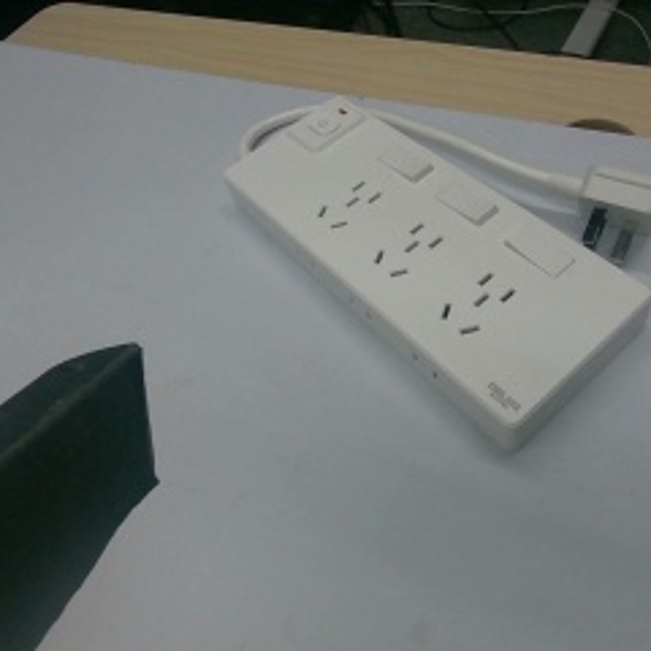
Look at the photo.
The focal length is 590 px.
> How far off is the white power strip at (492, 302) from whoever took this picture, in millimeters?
246 millimetres
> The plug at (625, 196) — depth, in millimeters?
255 millimetres
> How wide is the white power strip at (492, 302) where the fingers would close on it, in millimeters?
86 millimetres
